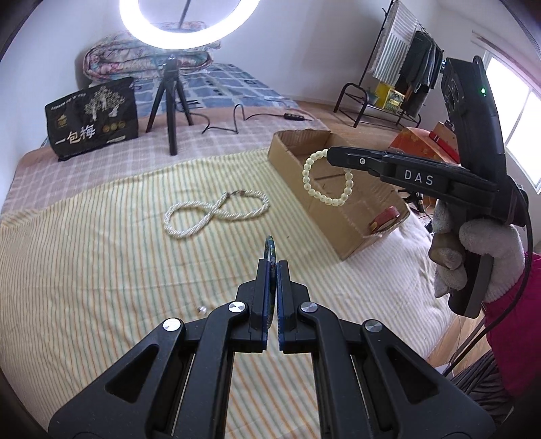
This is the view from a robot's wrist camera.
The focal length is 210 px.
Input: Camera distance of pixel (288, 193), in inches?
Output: Estimated at 14.3 inches.
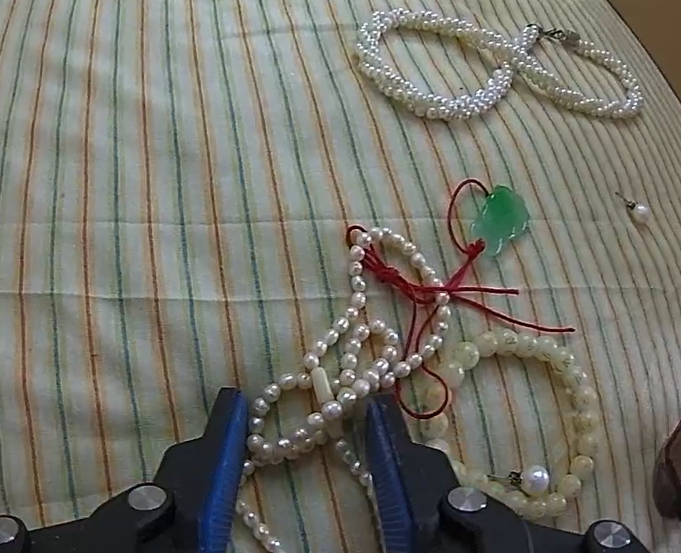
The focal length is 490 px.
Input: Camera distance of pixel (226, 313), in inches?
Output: Estimated at 4.9 inches.
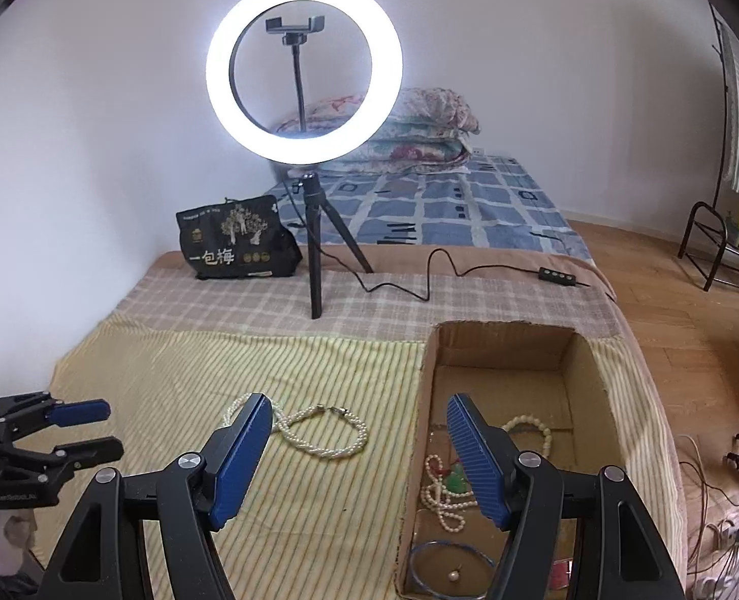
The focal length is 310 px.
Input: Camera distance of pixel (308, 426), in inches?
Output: Estimated at 11.9 inches.
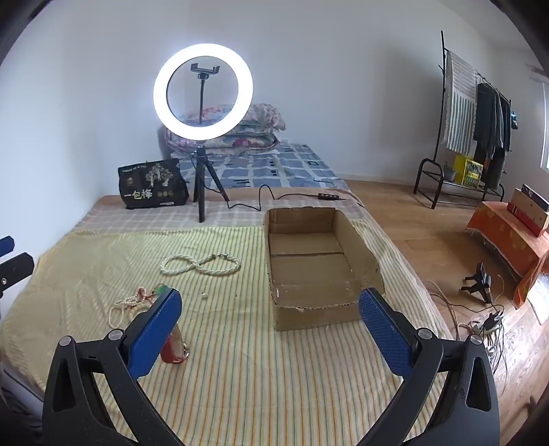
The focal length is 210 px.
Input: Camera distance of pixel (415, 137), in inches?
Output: Estimated at 62.2 inches.
